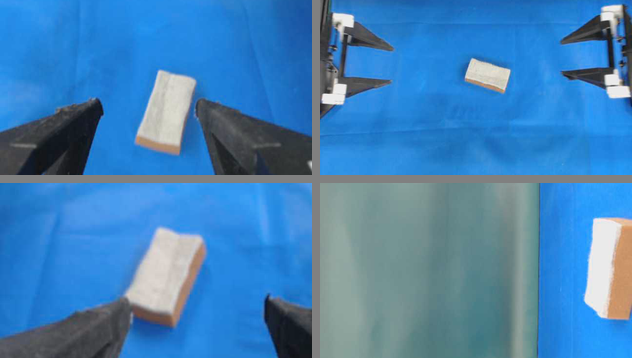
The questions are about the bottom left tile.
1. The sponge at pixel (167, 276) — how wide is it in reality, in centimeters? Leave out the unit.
6.2
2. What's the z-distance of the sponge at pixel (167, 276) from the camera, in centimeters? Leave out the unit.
41.7
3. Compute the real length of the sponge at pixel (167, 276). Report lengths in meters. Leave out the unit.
0.106
